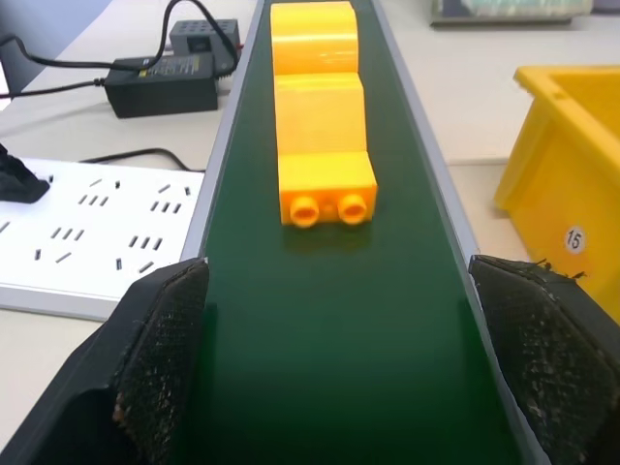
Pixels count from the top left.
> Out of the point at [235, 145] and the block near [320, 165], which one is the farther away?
point at [235, 145]
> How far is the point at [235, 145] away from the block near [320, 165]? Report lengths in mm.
58
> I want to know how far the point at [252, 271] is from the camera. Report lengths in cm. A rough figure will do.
12
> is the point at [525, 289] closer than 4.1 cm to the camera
no
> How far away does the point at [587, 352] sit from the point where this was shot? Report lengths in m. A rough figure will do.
0.06
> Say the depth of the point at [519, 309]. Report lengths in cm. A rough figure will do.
8
